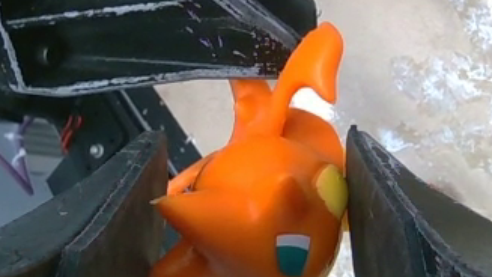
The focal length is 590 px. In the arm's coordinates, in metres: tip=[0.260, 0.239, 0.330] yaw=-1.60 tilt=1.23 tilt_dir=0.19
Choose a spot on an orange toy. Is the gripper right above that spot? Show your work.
Orange toy: pixel (258, 210)
Where the gripper would land: (256, 135)
Offset right in the picture ≈ 0.014 m
Offset up in the picture ≈ -0.020 m
Picture right, in the arm's axes = (cos(yaw), sin(yaw)) = (cos(-1.60), sin(-1.60)) = (-0.029, -1.000)
Picture up, in the arm's axes = (-sin(yaw), cos(yaw)) = (1.000, -0.029)
Move = offset right · picture right + offset up · picture up = 0.014 · (-0.029, -1.000) + (-0.020) · (1.000, -0.029) = (-0.020, -0.013) m
Target = tip + move = (0.260, 0.239) + (-0.020, -0.013) = (0.240, 0.226) m
Length of the move = √((-0.020)² + (-0.013)²) = 0.024 m
Lined up (within 0.02 m)? 0.024 ≥ 0.02, so no
